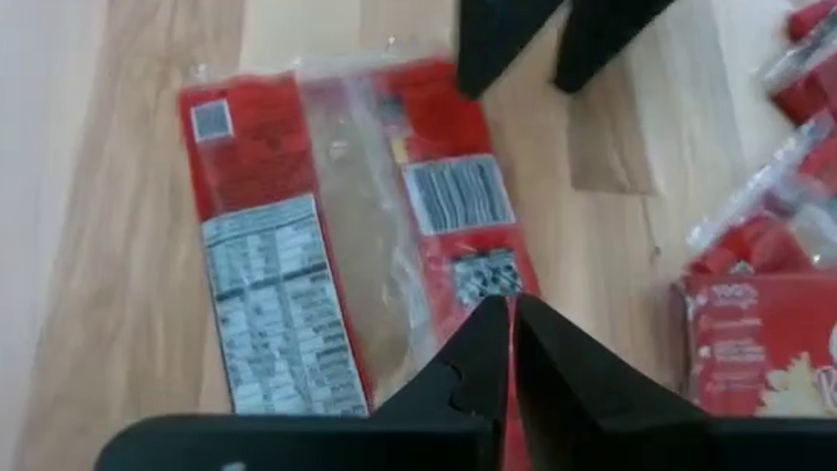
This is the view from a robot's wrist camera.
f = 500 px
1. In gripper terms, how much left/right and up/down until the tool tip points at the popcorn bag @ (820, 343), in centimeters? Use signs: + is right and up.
[12.2, -4.8]
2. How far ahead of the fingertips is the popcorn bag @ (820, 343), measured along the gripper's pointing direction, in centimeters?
6.1
